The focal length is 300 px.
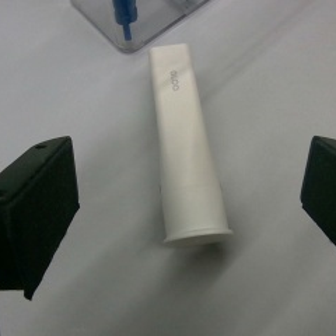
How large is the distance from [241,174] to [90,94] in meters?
0.09

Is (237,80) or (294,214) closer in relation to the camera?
(294,214)

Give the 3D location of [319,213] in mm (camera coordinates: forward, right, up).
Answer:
(93, 47, -14)

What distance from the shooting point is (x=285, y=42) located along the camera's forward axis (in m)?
0.16

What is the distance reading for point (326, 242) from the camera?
12.7 cm

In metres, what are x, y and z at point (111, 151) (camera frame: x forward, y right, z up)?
(0.146, -0.027, 0.008)

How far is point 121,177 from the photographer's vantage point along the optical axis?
0.463 feet

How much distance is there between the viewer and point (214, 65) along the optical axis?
0.527ft

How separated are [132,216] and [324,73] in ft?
0.40

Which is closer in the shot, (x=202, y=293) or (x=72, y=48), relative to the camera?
(x=202, y=293)

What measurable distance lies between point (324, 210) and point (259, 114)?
0.07 m

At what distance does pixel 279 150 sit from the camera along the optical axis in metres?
0.14

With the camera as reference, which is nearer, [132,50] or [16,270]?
[16,270]

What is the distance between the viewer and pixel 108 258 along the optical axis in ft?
0.42

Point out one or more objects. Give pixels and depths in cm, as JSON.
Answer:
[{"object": "short white tube", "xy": [188, 160], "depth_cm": 11.7}]

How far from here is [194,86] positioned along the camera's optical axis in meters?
0.13

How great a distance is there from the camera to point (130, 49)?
0.534ft

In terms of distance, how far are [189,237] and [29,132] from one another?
0.321ft
